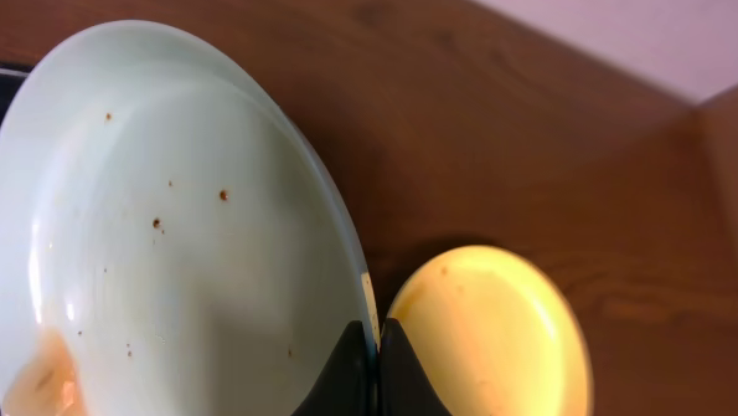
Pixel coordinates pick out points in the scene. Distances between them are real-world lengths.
[INFO] measured distance the spot at pixel (406, 57) to the spot at pixel (521, 175): 16.9 centimeters.
[INFO] depth to the yellow plate at (496, 347): 31.9 centimeters.
[INFO] nearest to cam (the spot at pixel (386, 258)|the spot at pixel (592, 250)): The spot at pixel (386, 258).
[INFO] line length the yellow plate at (496, 347) to the spot at pixel (592, 250): 17.9 centimeters.
[INFO] estimated depth of the spot at pixel (406, 57): 40.8 centimeters.
[INFO] nearer of the spot at pixel (732, 199) and the spot at pixel (521, 175): The spot at pixel (521, 175).
[INFO] the spot at pixel (671, 178) compared to the spot at pixel (653, 277), nearer: The spot at pixel (653, 277).
